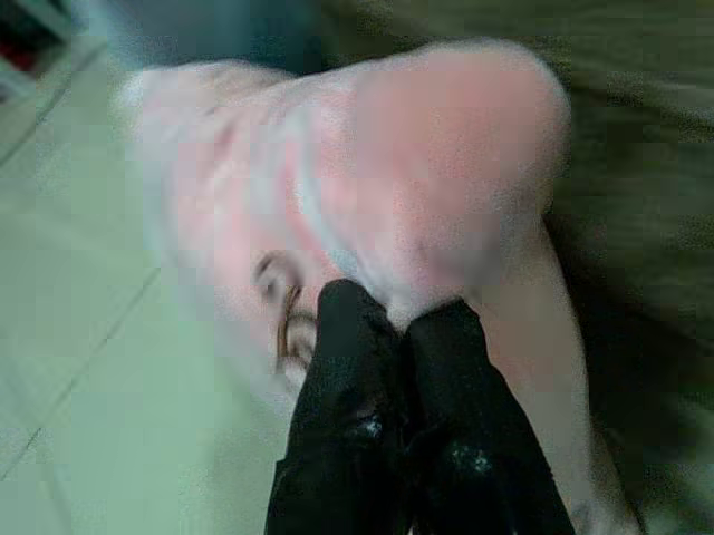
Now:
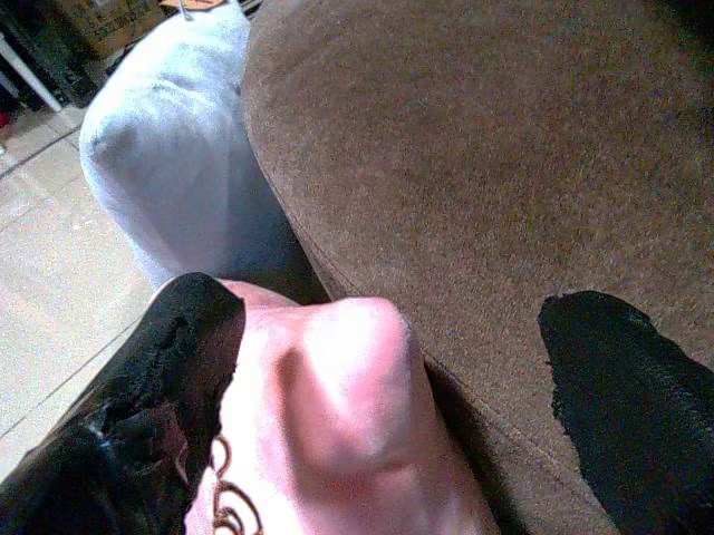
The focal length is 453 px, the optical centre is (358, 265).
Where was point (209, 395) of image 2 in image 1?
on the gripper
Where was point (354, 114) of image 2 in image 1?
out of view
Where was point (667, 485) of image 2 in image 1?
on the gripper
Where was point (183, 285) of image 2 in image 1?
on the gripper
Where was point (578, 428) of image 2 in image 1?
on the gripper
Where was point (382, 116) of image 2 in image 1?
out of view
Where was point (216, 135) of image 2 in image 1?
out of view
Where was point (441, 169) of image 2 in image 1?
out of view
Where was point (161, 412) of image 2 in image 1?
on the gripper
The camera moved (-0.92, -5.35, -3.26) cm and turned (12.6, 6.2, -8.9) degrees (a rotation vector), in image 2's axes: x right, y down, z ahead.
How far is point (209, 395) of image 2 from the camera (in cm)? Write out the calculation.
In image 1: it moves with the camera, so can't triangulate
Depth: about 8.0 cm
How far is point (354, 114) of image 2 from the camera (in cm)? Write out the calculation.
In image 1: out of view, so can't triangulate
Depth: about 18.0 cm
